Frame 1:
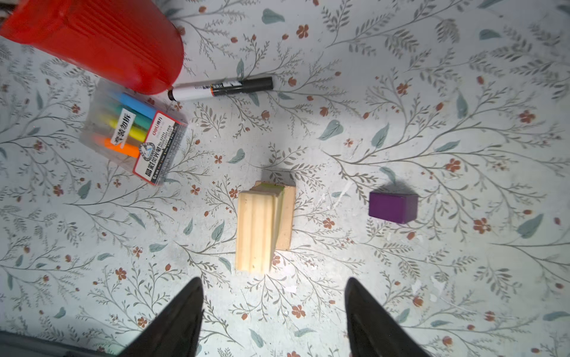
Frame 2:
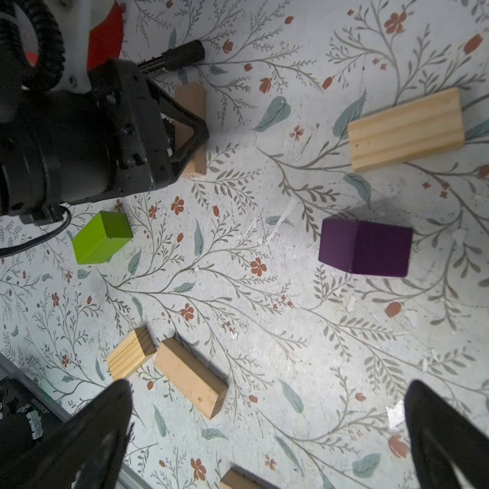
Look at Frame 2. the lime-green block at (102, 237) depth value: 277 mm
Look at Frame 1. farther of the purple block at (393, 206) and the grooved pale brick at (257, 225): The purple block
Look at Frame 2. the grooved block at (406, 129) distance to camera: 159 mm
